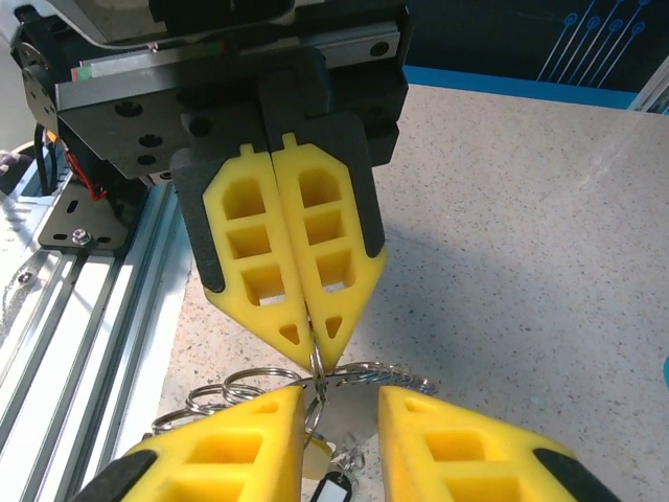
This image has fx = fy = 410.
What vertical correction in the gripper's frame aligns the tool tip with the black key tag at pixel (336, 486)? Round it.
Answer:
down 0.17 m
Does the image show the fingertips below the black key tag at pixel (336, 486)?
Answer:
no
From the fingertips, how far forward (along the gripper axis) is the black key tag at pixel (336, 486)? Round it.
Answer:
0.09 m
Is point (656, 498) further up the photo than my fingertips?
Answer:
no
